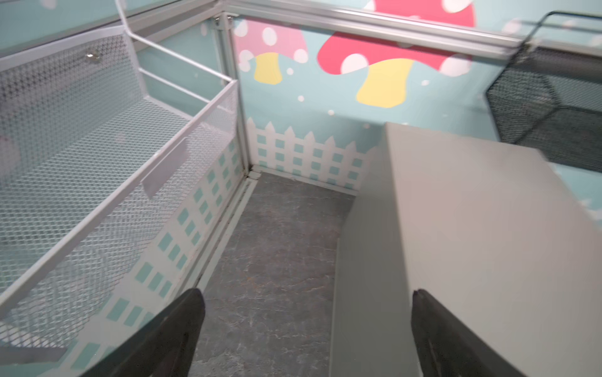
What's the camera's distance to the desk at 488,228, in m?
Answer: 0.201 m
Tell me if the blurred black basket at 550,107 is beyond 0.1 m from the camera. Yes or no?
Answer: yes
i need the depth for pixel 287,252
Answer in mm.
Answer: 531 mm
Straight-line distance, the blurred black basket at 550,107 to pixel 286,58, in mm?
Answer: 443 mm
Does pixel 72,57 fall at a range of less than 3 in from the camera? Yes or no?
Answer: no
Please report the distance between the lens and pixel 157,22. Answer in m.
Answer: 0.294 m
